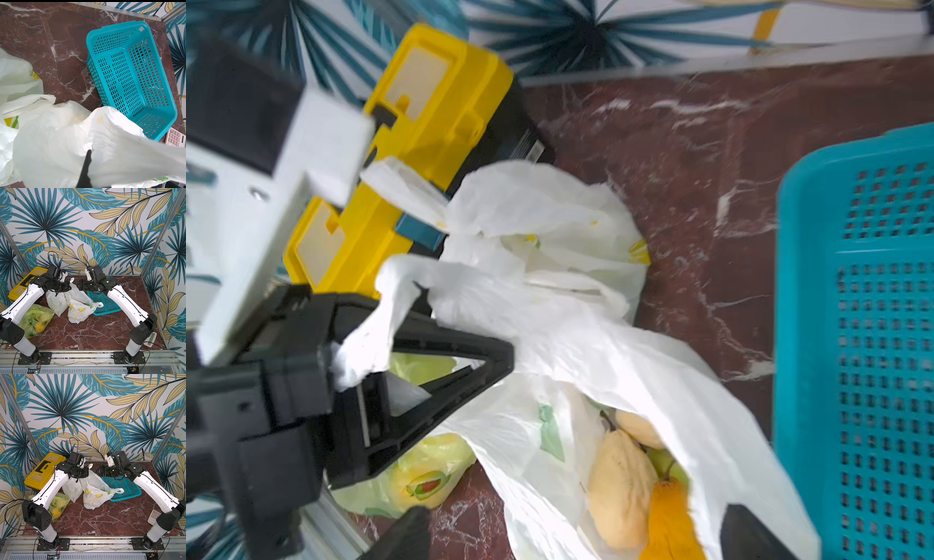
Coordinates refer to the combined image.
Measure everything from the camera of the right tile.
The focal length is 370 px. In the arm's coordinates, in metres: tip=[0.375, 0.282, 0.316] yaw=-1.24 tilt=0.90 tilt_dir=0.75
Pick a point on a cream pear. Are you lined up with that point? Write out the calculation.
Cream pear: pixel (619, 495)
Spot straight below the gripper: (717, 473)
Offset right in the image ≈ -0.049 m
Offset up in the image ≈ -0.011 m
Image right, in the arm's axes = (cos(yaw), sin(yaw)) = (cos(-1.24), sin(-1.24)) = (0.325, -0.946)
Image up, in the arm's axes = (-sin(yaw), cos(yaw)) = (0.946, 0.325)
Move = offset right * image right + offset up * image up = -0.049 * (0.325, -0.946) + (-0.011) * (0.946, 0.325) = (-0.026, 0.043) m
Goal = tip + move = (0.375, 0.282) + (-0.026, 0.043) = (0.349, 0.325) m
Length of the move = sqrt((-0.026)^2 + 0.043^2) = 0.050 m
Lined up (within 0.02 m)? 0.050 >= 0.02, so no
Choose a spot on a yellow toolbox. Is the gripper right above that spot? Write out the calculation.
Yellow toolbox: pixel (423, 137)
Spot straight below the gripper: (717, 473)
Offset right in the image ≈ -0.239 m
Offset up in the image ≈ 0.310 m
Image right, in the arm's axes = (cos(yaw), sin(yaw)) = (cos(-1.24), sin(-1.24)) = (0.325, -0.946)
Image up, in the arm's axes = (-sin(yaw), cos(yaw)) = (0.946, 0.325)
Move = offset right * image right + offset up * image up = -0.239 * (0.325, -0.946) + 0.310 * (0.946, 0.325) = (0.216, 0.327) m
Goal = tip + move = (0.375, 0.282) + (0.216, 0.327) = (0.591, 0.609) m
Length of the move = sqrt(0.216^2 + 0.327^2) = 0.392 m
Lined up (within 0.02 m)? 0.392 >= 0.02, so no
